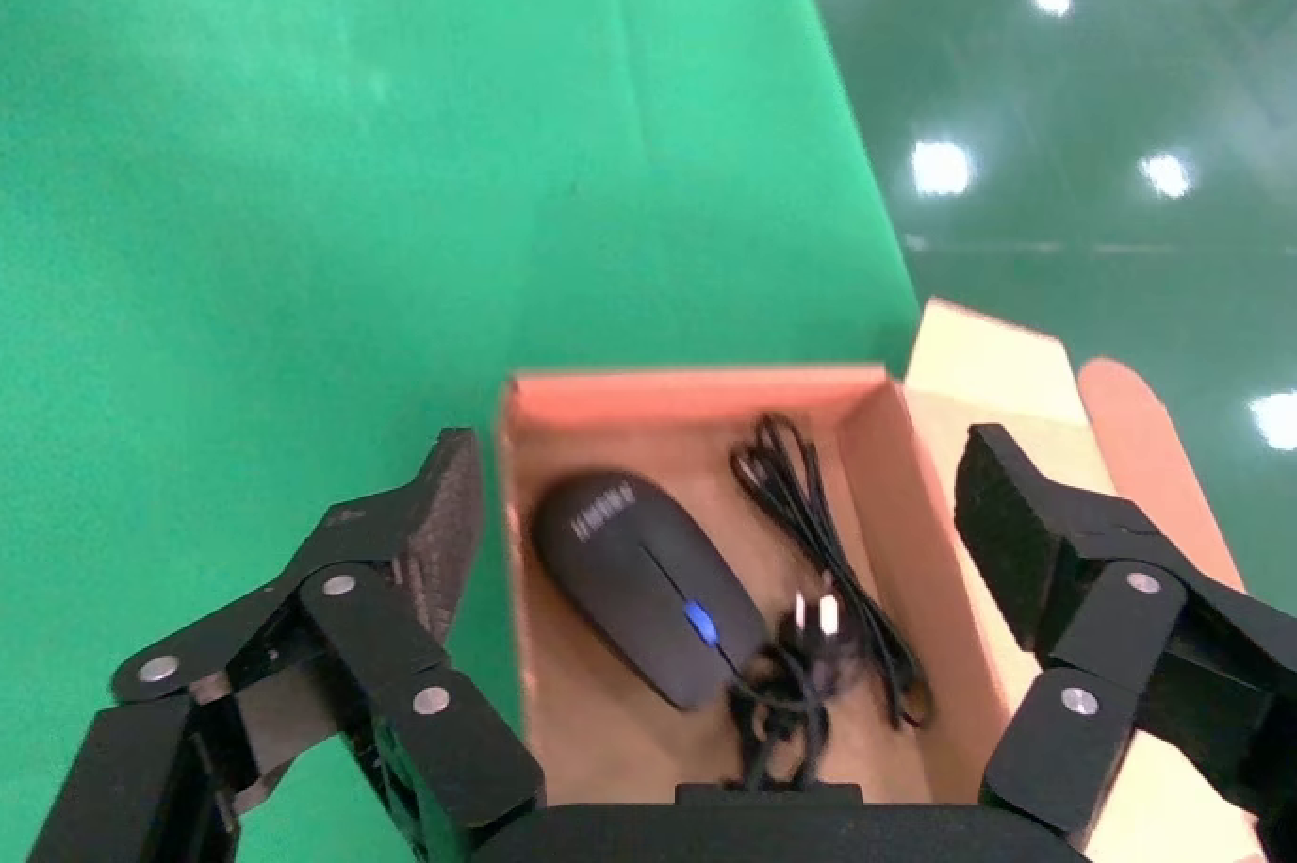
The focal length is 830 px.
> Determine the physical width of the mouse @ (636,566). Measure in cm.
About 5.7 centimetres.
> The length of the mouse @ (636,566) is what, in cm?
About 10.5 centimetres.
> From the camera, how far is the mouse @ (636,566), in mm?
About 320 millimetres.
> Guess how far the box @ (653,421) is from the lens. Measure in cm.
About 37.6 centimetres.
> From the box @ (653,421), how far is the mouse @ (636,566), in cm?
About 8.0 centimetres.
